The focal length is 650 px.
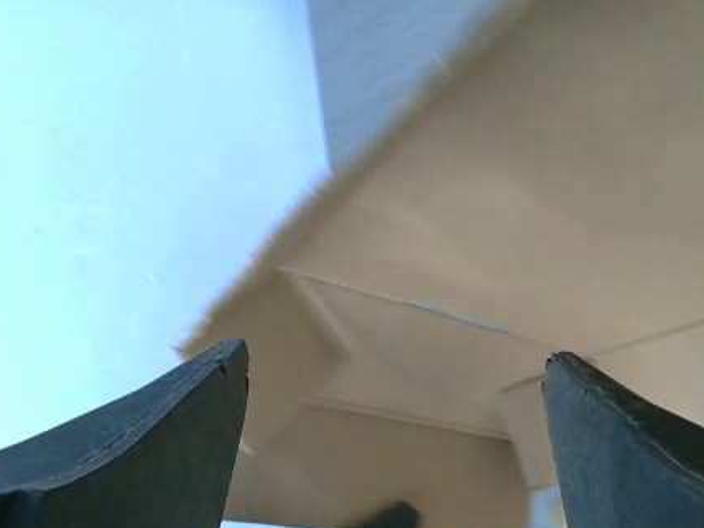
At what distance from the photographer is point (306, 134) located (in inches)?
25.66

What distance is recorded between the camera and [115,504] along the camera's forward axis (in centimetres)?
8.5

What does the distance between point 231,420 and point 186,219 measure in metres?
0.500

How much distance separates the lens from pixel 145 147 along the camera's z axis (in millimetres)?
604

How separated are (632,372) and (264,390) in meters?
0.189

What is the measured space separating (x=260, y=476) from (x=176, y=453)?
18.7 cm

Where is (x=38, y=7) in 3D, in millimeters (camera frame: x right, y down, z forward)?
(-263, -216, 569)

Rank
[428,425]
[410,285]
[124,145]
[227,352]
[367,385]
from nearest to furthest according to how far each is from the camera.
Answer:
[227,352] < [410,285] < [367,385] < [428,425] < [124,145]

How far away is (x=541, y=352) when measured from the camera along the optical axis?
31.9 centimetres

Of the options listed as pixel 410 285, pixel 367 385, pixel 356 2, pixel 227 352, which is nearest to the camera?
pixel 227 352

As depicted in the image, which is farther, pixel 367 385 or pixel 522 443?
pixel 522 443

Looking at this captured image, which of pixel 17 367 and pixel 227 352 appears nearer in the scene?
pixel 227 352

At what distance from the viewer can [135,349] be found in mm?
593

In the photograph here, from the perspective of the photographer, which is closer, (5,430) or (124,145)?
(5,430)

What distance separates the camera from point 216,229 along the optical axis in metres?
0.628

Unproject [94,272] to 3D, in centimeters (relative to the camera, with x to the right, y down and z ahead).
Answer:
(-22.4, 0.8, 58.1)

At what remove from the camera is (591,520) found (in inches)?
4.30

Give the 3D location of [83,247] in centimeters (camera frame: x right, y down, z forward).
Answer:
(-23.2, -1.4, 57.7)

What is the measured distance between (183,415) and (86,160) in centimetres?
52.5

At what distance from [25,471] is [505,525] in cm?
30.1

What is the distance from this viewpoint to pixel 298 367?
278 mm

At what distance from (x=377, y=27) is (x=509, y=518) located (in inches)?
14.36

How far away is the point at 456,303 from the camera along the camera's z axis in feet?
0.934
